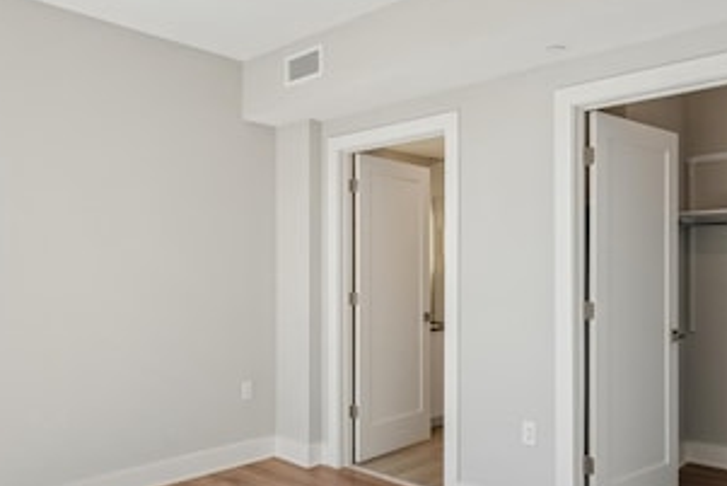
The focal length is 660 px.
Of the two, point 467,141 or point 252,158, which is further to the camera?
point 252,158

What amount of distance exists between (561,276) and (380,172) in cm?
183

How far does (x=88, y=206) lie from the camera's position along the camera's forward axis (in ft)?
12.2

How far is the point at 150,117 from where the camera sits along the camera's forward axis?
4.05 metres

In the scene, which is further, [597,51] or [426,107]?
[426,107]

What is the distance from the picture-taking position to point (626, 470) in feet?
11.5

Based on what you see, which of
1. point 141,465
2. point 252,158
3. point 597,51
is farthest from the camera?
point 252,158

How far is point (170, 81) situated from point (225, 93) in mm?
422

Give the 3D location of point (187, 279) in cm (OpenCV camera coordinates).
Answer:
(-115, 24, 420)

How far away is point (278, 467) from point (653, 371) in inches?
96.1

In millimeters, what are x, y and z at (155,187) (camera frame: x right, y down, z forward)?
(-1297, -334, 4069)

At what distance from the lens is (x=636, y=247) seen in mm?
3623

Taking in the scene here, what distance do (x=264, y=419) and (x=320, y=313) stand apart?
88 centimetres

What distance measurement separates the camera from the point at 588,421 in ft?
10.9

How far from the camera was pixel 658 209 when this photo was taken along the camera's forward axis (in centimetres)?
378

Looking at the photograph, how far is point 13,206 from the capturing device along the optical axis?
3.42m

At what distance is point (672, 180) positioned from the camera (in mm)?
3927

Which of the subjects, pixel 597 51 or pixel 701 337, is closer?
pixel 597 51

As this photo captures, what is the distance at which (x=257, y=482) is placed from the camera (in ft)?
13.4

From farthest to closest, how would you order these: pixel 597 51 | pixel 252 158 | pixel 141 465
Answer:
1. pixel 252 158
2. pixel 141 465
3. pixel 597 51

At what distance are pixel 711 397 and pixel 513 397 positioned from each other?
1927 mm

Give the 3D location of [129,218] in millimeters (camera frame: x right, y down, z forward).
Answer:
(-1415, -136, 3922)

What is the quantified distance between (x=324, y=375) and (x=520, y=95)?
2232mm
